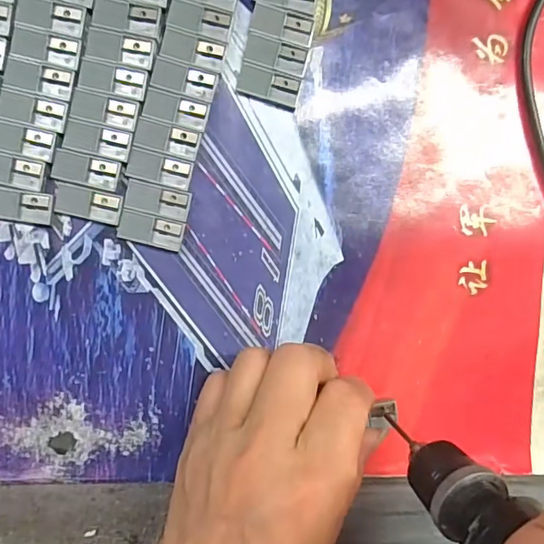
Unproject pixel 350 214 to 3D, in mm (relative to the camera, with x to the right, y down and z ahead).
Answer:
(37, -27, 239)

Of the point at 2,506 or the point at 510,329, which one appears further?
the point at 510,329

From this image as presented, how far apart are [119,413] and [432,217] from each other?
0.570ft

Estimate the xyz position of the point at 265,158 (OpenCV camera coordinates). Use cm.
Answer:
(-0.3, -5.2, 23.1)

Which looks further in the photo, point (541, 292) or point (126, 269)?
point (541, 292)

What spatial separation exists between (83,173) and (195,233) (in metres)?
0.054

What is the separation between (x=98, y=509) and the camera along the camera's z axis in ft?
0.763

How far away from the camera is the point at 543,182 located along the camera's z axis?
0.825 ft

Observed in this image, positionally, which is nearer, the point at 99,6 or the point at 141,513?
the point at 99,6

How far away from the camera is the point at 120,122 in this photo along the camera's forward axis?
219 mm

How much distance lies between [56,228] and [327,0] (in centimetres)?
16.0

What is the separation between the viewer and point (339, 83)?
234 mm

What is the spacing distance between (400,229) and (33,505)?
21.3cm

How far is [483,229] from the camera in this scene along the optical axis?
248mm

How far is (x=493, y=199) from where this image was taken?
0.248m

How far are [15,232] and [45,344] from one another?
5.1cm

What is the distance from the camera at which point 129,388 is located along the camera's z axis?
229mm

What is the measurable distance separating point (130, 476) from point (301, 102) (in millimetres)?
188

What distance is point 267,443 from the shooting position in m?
0.184

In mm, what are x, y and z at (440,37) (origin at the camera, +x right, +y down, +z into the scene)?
(80, -111, 238)

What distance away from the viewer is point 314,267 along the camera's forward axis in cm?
23.8
